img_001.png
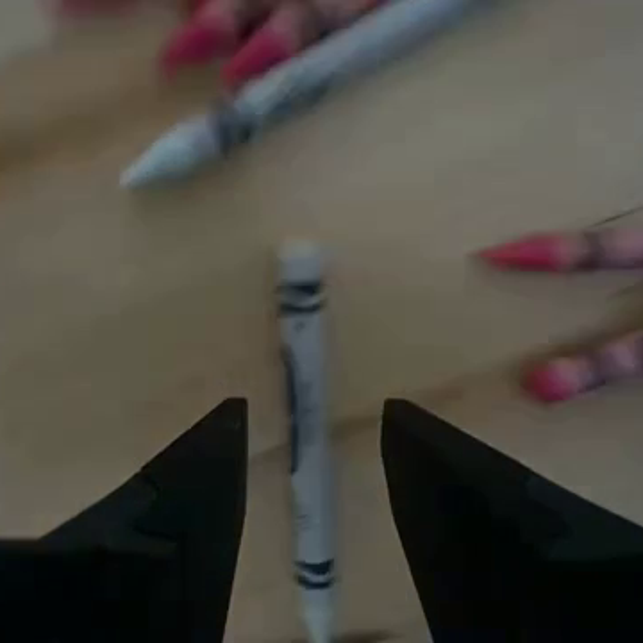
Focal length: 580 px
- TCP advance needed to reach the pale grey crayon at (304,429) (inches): 0.5
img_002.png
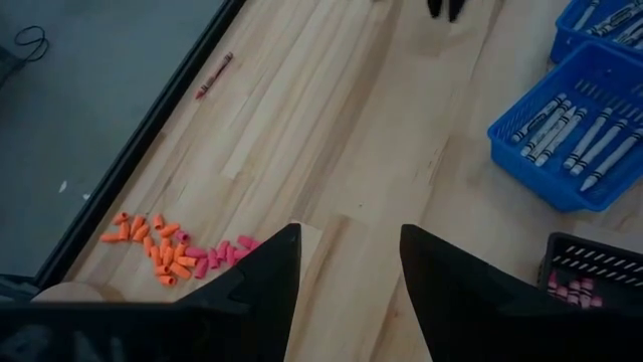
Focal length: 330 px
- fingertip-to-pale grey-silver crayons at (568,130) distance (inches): 13.8
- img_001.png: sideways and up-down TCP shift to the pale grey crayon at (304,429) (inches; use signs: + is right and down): (-0.1, 0.3)
